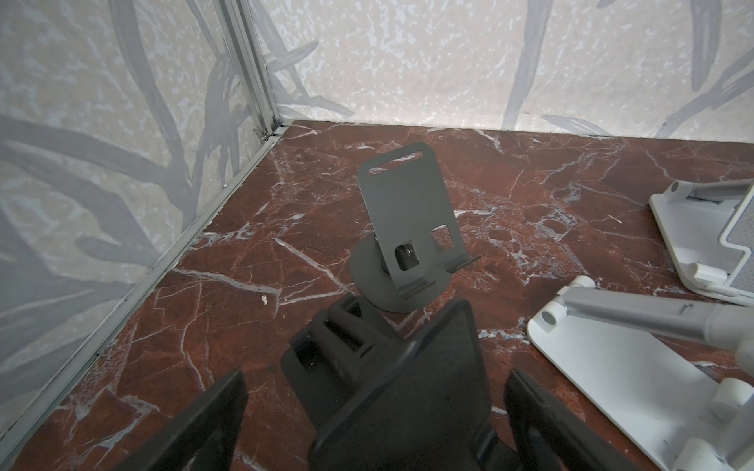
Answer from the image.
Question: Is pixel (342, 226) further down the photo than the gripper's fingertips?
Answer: No

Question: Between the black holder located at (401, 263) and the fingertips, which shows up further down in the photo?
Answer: The fingertips

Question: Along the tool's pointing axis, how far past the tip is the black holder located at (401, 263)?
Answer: About 3.5 in

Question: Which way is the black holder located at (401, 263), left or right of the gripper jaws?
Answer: Right

